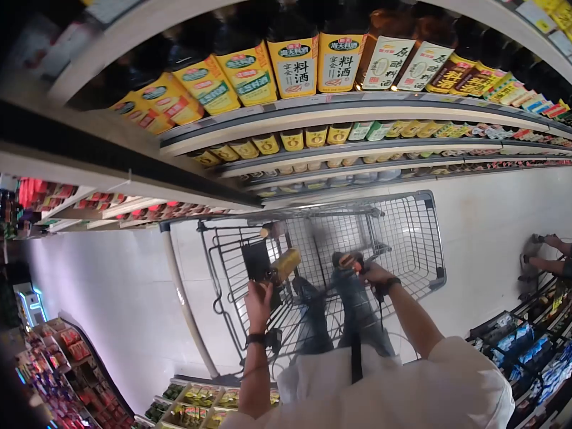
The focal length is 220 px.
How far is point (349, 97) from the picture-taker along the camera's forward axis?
351 mm

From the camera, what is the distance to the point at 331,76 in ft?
0.97

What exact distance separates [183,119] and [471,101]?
0.61 m

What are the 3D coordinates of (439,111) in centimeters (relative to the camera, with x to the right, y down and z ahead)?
(36.0, -25.0, 39.0)

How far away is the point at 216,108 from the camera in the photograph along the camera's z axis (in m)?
0.34

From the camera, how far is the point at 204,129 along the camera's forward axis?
0.39 meters

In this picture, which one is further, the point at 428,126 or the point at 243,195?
the point at 243,195

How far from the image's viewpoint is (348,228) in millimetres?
1648

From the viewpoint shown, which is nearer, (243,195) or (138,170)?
(138,170)

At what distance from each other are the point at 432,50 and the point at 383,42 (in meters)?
0.09

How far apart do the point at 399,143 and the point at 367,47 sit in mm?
504

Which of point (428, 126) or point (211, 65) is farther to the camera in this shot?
point (428, 126)

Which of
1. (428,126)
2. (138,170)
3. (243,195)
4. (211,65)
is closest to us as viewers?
(211,65)

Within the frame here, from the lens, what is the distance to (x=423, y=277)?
0.74 metres

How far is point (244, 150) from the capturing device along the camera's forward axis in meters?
0.59

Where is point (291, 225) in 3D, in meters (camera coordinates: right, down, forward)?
(0.026, 0.050, 1.007)

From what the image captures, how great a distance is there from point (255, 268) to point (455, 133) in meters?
0.84

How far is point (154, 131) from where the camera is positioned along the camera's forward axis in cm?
37.0

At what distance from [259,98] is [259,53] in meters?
0.11

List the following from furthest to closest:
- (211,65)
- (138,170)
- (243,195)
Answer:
(243,195)
(138,170)
(211,65)

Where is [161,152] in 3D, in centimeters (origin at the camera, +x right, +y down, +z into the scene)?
(-26.6, -12.9, 40.2)

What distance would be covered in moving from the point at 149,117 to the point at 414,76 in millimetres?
472

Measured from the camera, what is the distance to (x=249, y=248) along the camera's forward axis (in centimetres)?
74.7
